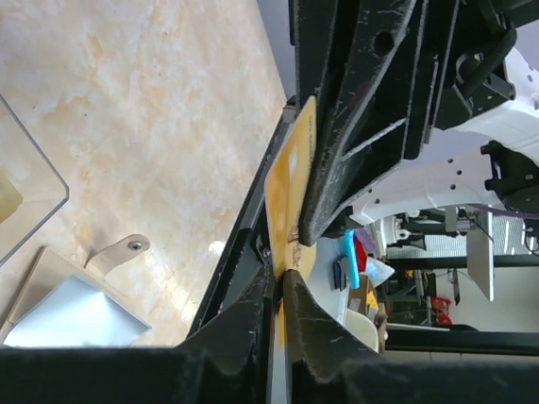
The beige card holder seen at (54, 268) is located 21.9 cm from the end effector's fingertips.
